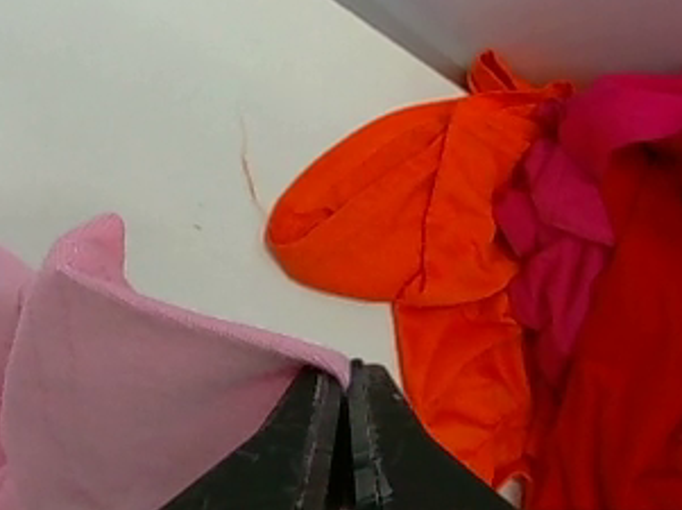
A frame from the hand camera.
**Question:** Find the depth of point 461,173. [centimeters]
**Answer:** That's 54.4 cm.

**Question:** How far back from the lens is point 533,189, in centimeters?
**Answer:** Point 533,189 sits about 52.9 cm away.

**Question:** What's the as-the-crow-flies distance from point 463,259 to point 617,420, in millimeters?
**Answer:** approx 128 mm

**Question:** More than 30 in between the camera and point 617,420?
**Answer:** nope

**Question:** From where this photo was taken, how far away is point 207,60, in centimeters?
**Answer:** Roughly 47.1 cm.

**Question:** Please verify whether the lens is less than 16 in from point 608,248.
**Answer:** nope

